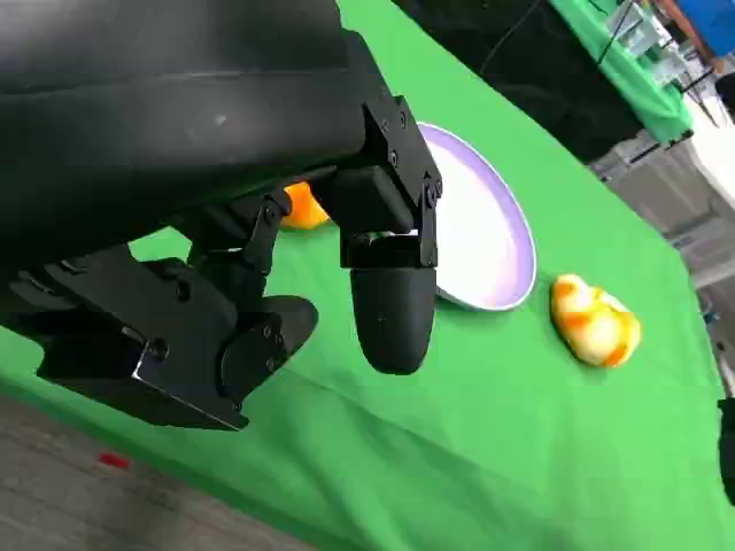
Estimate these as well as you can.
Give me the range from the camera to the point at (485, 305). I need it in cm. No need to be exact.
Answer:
Maybe 38 cm.
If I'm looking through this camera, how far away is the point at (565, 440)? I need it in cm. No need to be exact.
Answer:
I'd estimate 38 cm.
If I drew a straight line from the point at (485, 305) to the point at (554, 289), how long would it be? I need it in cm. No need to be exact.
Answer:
Estimated: 13 cm.
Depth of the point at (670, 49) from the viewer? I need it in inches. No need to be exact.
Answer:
Looks like 37 in.
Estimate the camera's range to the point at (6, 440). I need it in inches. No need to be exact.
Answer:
Roughly 29 in.
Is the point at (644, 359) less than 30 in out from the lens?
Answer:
yes
